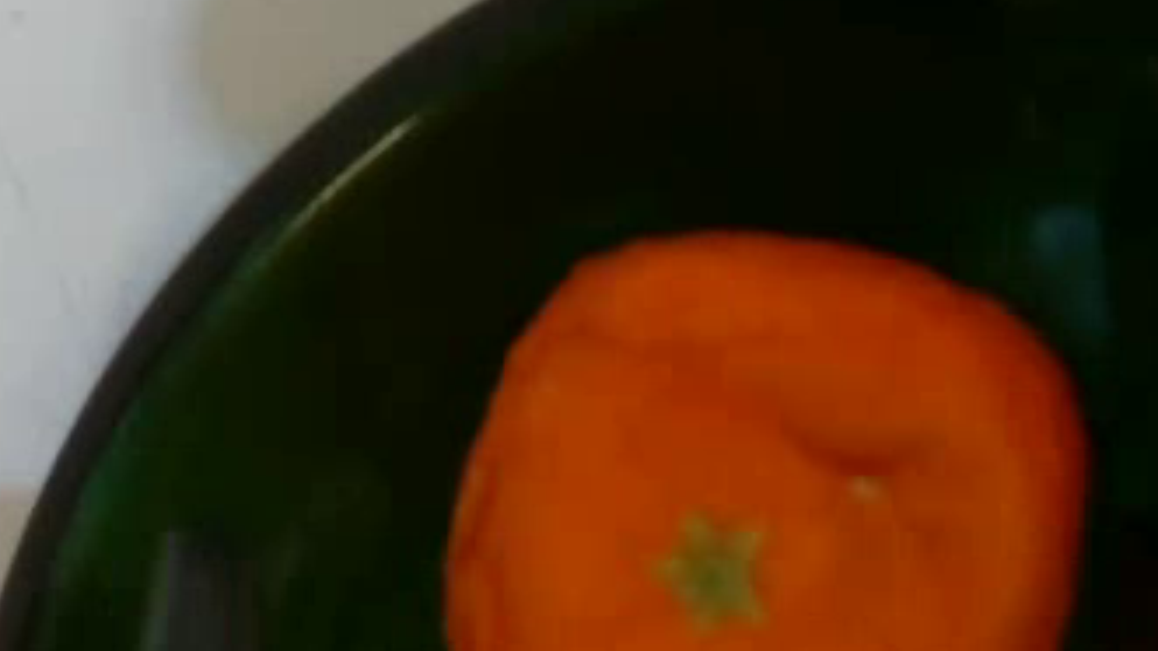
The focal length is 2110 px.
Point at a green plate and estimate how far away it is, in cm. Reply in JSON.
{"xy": [281, 330], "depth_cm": 20.2}
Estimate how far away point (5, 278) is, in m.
0.227
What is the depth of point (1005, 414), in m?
0.183
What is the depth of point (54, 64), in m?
0.227
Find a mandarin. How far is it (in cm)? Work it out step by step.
Pixel: (774, 540)
Edges: (463, 471), (1064, 621)
Size in pixels = √((1064 - 463)² + (621 - 471)²) = 619 px
Real size ≈ 5.3 cm
Distance = focal length × real size / size in pixels = 2110 × 5.3 / 619 = 18.1 cm
